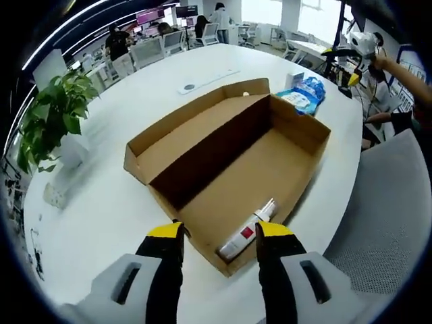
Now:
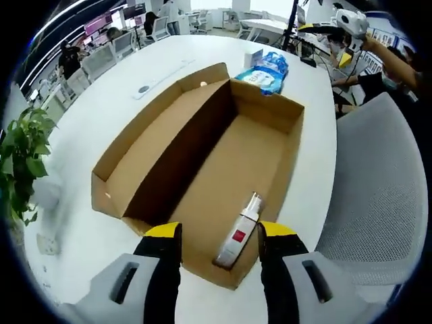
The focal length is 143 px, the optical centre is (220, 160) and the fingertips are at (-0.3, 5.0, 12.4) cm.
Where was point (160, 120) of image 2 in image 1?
[200, 117]
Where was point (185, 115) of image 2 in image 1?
[225, 117]
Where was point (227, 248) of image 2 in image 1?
[233, 241]
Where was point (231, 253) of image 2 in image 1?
[235, 247]
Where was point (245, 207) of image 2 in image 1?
[260, 209]
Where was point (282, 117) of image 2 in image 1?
[310, 137]
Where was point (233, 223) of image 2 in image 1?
[245, 220]
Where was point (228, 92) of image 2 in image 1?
[266, 106]
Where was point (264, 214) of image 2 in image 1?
[274, 218]
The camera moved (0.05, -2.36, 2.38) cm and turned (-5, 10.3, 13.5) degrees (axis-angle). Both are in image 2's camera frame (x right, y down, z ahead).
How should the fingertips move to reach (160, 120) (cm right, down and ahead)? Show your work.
Match in image 1: (200, 117)
Lens distortion: too large to triangulate
Depth by eye: about 26.8 cm
Right of the camera: about -12.4 cm
Down from the camera: about -8.2 cm
From the fingertips = (right, down, depth) - fingertips = (-12.4, -8.2, 26.8) - (-0.3, 5.0, 12.4) = (-12.1, -13.2, 14.4) cm
Between the fingers? no
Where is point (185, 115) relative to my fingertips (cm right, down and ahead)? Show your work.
Match in image 1: (225, 117)
Lens distortion: too large to triangulate
Depth by eye: about 21.1 cm
Right of the camera: about -5.4 cm
Down from the camera: about -7.1 cm
From the fingertips = (right, down, depth) - fingertips = (-5.4, -7.1, 21.1) - (-0.3, 5.0, 12.4) = (-5.1, -12.1, 8.7) cm
Between the fingers? no
